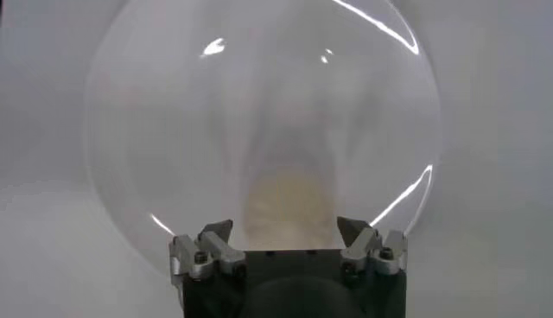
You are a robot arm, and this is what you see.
<question>Ranking the point at (371, 302) and the point at (408, 218) by distance from the camera, which comes out farther?
Options: the point at (371, 302) | the point at (408, 218)</question>
<answer>the point at (408, 218)</answer>
<question>I want to know how far the point at (405, 117) is from the camera.
Options: 0.152 m | 0.473 m | 0.268 m</question>
<answer>0.268 m</answer>
<question>Does the point at (376, 280) appear closer to the camera than the point at (287, 82) in this picture?
Options: No | Yes</question>
<answer>Yes</answer>
<question>What's the camera's distance to the point at (60, 194)?
Options: 0.261 m | 0.059 m | 0.028 m | 0.125 m</question>
<answer>0.261 m</answer>
<question>Quick one: depth of the point at (94, 174)?
Options: 0.390 m | 0.625 m | 0.243 m</question>
<answer>0.243 m</answer>
